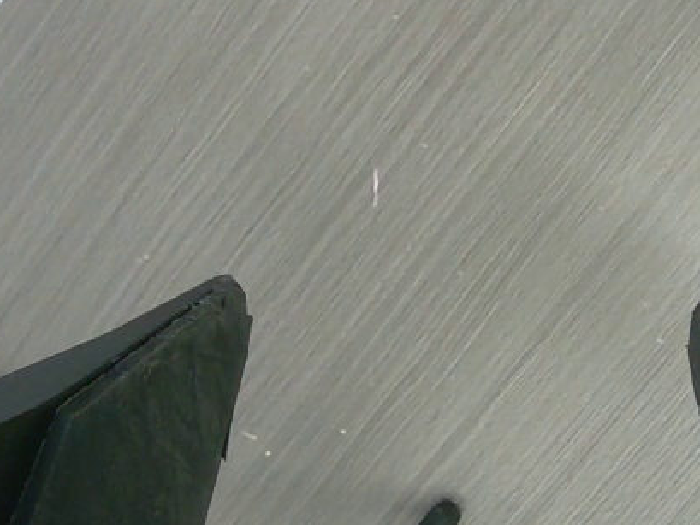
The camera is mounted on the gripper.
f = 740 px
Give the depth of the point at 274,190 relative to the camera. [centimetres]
52 centimetres

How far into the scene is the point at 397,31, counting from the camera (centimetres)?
48 centimetres

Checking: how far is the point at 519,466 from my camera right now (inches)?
18 inches

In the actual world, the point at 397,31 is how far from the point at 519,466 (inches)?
11 inches

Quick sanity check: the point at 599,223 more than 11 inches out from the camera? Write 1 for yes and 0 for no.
1

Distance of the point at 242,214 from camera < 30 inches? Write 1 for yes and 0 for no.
1

